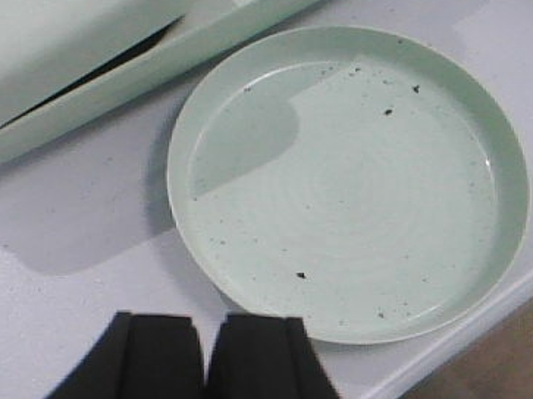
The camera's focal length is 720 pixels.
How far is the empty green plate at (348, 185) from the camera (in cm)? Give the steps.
Actual span ≈ 18.3 cm
Opposite edges: (183, 109), (512, 256)
Apparent span = √((512 − 183)² + (256 − 109)²) = 360 px
Depth = focal length × actual span / apparent span = 720 × 18.3 / 360 = 36.6 cm
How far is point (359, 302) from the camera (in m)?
0.36
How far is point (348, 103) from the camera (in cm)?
40.7
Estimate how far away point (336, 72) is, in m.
0.41
